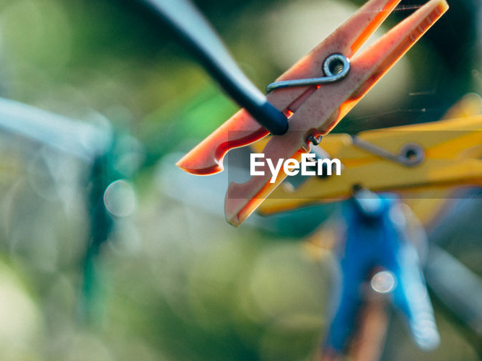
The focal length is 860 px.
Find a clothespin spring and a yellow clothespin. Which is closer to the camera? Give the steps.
Clothespin spring: pixel (327, 68), depth: about 20.1 cm
Yellow clothespin: pixel (406, 161), depth: about 23.3 cm
Depths: 20.1 < 23.3
Closer: clothespin spring
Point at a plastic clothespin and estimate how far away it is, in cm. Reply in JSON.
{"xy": [317, 91], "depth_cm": 20.1}
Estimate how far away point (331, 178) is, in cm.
23.5
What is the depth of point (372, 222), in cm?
30.0
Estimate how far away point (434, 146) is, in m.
0.235
